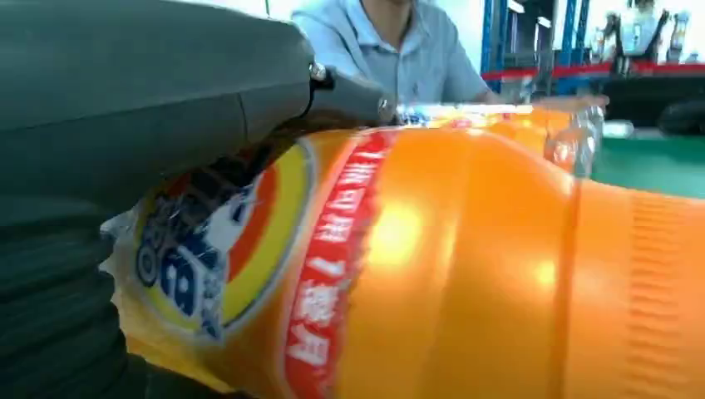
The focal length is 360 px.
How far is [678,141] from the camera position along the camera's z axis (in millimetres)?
539

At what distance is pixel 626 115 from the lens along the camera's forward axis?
70.0cm
